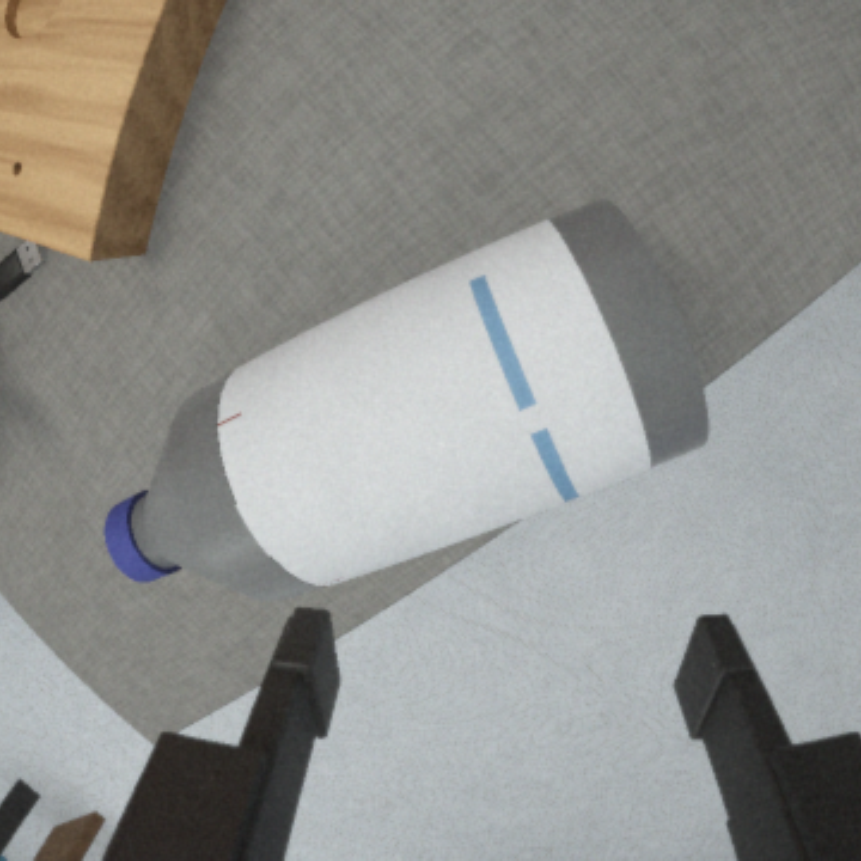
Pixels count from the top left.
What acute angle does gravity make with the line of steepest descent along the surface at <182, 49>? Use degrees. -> 0 deg
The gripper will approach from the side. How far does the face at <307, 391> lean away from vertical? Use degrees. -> 49 deg
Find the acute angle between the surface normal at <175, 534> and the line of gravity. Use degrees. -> 32 deg
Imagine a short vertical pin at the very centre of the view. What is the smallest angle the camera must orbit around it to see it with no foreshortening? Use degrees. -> 70 deg
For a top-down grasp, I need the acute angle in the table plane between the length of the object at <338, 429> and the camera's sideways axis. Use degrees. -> 26 deg
